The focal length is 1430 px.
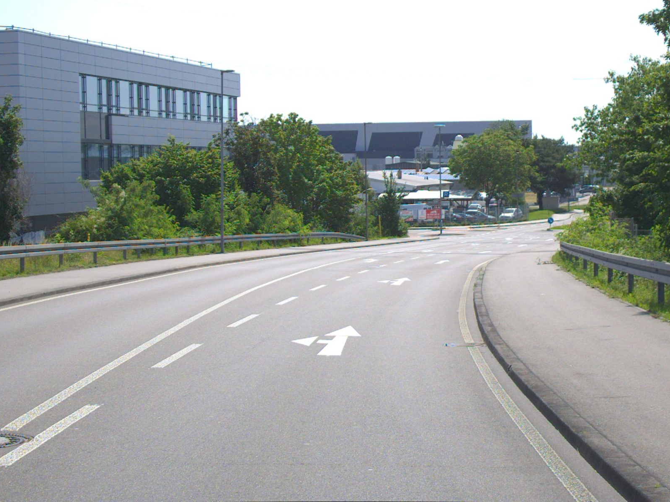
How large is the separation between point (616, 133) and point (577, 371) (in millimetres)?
51750

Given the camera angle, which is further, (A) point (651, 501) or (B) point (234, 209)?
(B) point (234, 209)

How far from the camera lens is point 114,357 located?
15.7m

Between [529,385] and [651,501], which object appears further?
[529,385]

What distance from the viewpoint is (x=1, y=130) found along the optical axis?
43559mm

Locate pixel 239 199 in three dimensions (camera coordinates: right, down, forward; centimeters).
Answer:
(-484, -262, 7294)

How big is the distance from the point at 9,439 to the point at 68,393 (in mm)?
2551

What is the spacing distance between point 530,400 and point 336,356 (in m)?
4.24

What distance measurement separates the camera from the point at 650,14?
85.1 ft

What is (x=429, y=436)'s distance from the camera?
10196mm

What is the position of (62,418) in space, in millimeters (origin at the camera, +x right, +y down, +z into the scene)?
(-2039, 1248, 10759)

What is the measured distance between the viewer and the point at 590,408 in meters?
11.1

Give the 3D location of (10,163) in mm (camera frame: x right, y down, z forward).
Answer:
(-9929, -2668, 43958)

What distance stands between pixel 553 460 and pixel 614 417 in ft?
4.41

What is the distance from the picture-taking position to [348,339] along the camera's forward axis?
18.6 m

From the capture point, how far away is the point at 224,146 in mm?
71610

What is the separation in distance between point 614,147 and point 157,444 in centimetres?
5618

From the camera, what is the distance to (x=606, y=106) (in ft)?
224

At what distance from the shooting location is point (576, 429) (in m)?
10.1

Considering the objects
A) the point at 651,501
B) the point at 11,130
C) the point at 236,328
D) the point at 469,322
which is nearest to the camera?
the point at 651,501

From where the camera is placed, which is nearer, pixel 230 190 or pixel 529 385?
pixel 529 385

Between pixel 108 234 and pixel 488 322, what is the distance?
32.0 metres

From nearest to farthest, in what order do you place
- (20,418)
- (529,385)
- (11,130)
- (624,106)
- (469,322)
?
(20,418) < (529,385) < (469,322) < (11,130) < (624,106)
